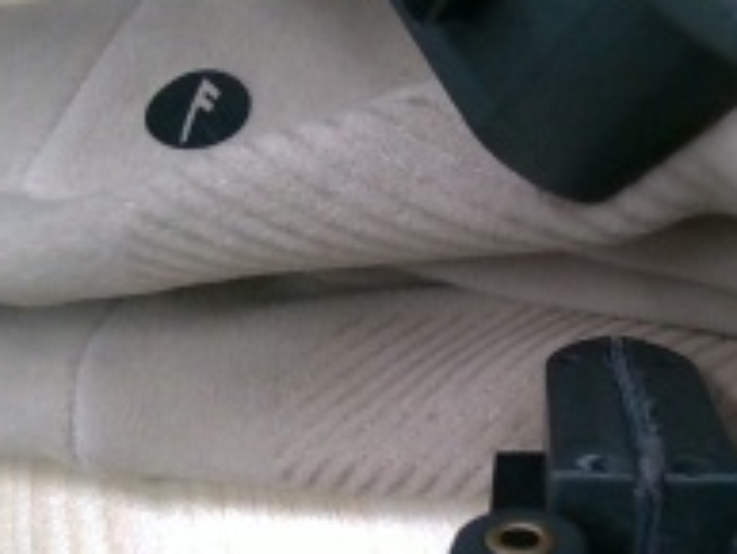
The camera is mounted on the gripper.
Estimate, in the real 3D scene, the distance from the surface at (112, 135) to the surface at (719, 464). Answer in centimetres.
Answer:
Close to 9 centimeters.
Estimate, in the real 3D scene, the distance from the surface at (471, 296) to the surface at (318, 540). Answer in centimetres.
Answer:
Close to 4 centimeters.
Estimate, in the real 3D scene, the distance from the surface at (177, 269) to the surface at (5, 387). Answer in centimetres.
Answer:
Close to 4 centimeters.
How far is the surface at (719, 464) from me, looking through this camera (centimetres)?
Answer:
Maybe 7 centimeters.
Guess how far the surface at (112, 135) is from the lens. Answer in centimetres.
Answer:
Roughly 12 centimeters from the viewpoint.
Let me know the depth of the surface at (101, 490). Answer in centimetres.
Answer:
I'd estimate 15 centimeters.
